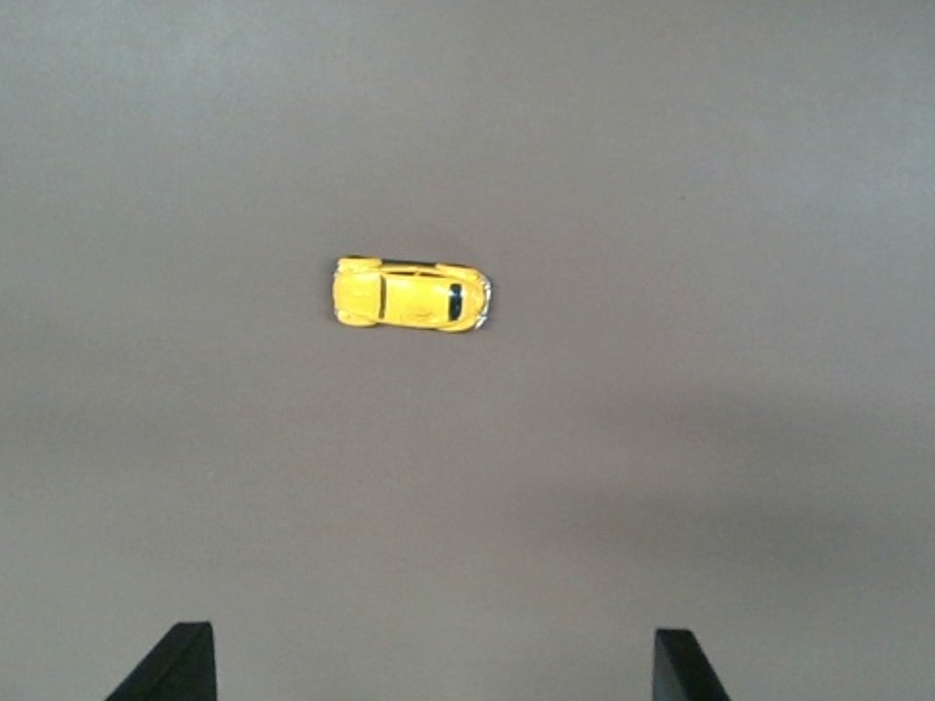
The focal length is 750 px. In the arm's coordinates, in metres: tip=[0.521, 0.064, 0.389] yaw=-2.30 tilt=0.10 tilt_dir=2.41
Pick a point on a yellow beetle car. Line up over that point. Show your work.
Yellow beetle car: at (431, 296)
Spot straight below the gripper: (469, 335)
Gap right in the image ≈ -0.024 m
Gap up in the image ≈ 0.033 m
Image right, in the arm's axes = (cos(yaw), sin(yaw)) = (cos(-2.30), sin(-2.30)) = (-0.666, -0.746)
Image up, in the arm's axes = (-sin(yaw), cos(yaw)) = (0.746, -0.666)
Move = gap right * image right + gap up * image up = -0.024 * (-0.666, -0.746) + 0.033 * (0.746, -0.666) = (0.041, -0.004) m
Goal = tip + move = (0.521, 0.064) + (0.041, -0.004) = (0.562, 0.060) m
Distance to move = sqrt(0.041^2 + (-0.004)^2) = 0.041 m
Lined up before moving (within 0.02 m)? 0.041 >= 0.02, so no
